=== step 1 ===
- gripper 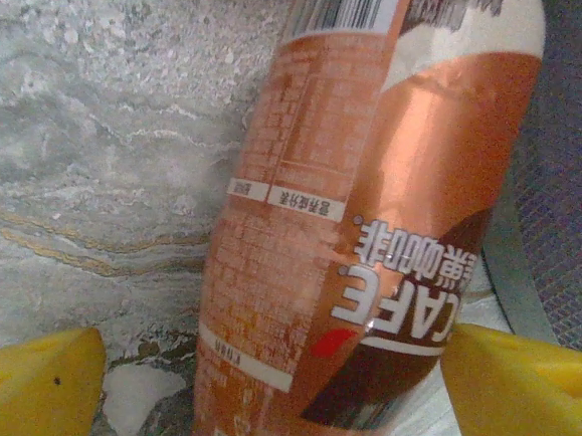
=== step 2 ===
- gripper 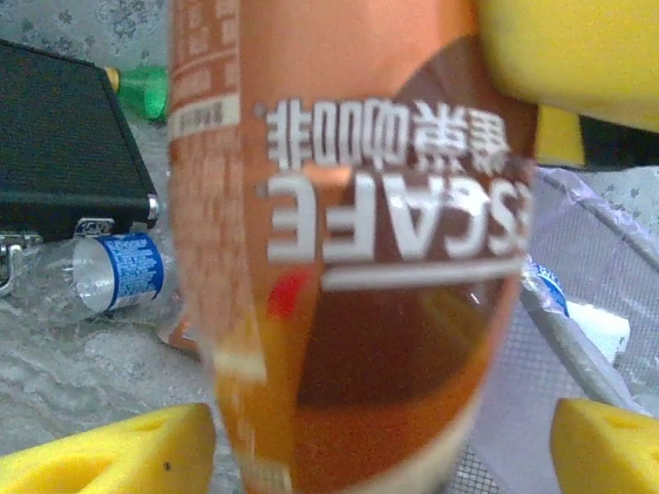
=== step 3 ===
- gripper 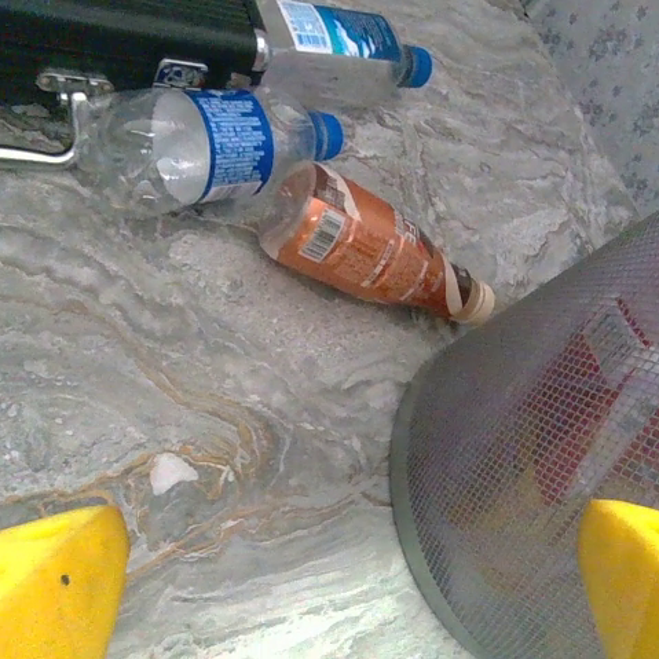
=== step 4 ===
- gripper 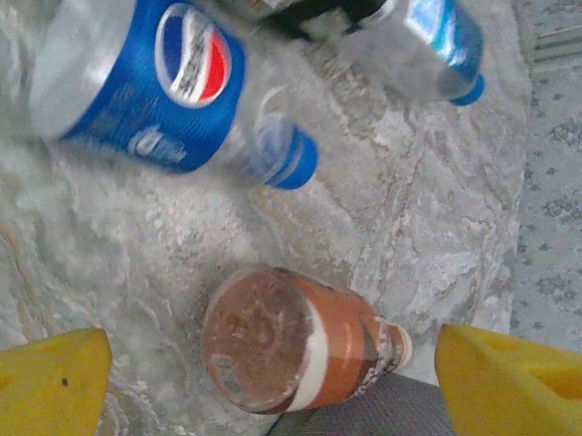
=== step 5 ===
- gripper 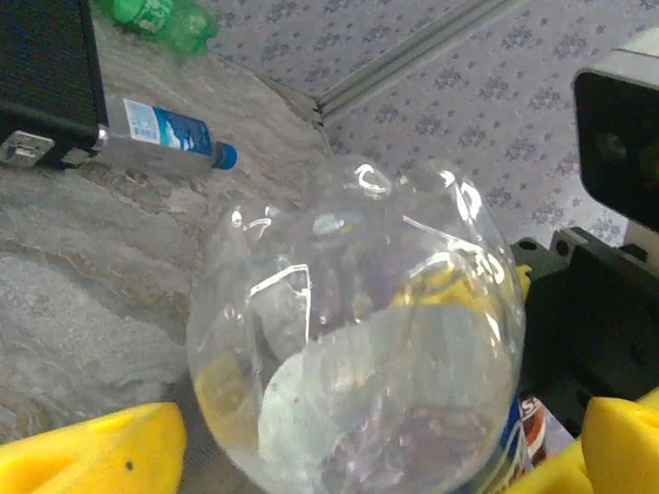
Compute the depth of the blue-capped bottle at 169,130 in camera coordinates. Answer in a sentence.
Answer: The blue-capped bottle at 169,130 appears at a camera distance of 43.5 cm.
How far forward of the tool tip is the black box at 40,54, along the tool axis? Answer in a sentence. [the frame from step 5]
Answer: The along-axis distance from the fingertips to the black box at 40,54 works out to 29.9 cm.
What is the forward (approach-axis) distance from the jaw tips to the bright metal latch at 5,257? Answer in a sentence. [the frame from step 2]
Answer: The along-axis distance from the fingertips to the bright metal latch at 5,257 works out to 22.3 cm.
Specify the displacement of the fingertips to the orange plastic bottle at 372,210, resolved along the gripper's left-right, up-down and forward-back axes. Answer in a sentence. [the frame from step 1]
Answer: To bring the fingertips to the orange plastic bottle at 372,210, the gripper must move 1.7 cm to the right, 4.1 cm up and 0.8 cm back.
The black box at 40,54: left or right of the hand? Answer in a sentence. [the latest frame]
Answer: To grasp the black box at 40,54, the jaws have to slide left.
